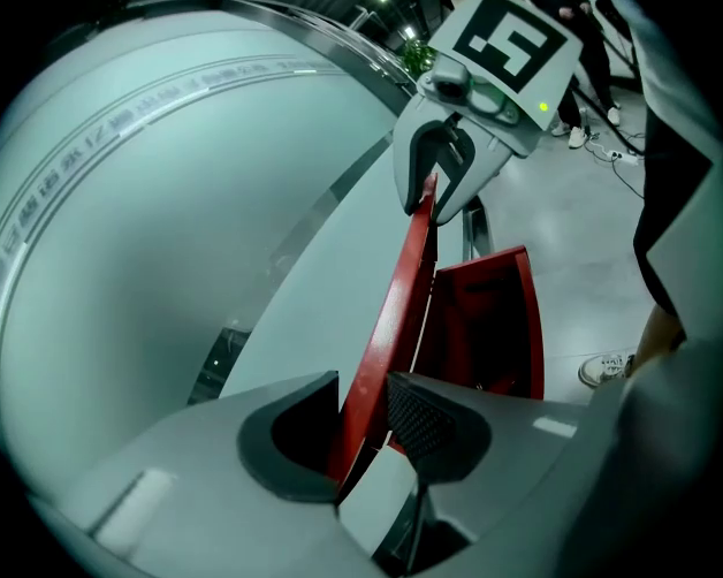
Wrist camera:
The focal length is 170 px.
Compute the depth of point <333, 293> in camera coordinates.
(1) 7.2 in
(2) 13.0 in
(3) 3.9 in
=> (2)
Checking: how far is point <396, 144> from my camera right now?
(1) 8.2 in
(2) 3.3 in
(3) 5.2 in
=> (3)
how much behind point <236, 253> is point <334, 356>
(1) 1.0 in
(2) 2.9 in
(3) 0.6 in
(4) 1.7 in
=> (2)
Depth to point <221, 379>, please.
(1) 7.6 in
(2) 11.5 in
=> (1)
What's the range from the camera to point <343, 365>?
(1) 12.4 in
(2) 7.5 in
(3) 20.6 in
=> (1)
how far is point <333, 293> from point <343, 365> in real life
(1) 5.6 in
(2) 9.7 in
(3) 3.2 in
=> (1)
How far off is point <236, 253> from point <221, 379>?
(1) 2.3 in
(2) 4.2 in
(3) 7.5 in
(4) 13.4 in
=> (3)
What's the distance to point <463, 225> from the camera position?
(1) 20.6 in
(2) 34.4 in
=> (2)
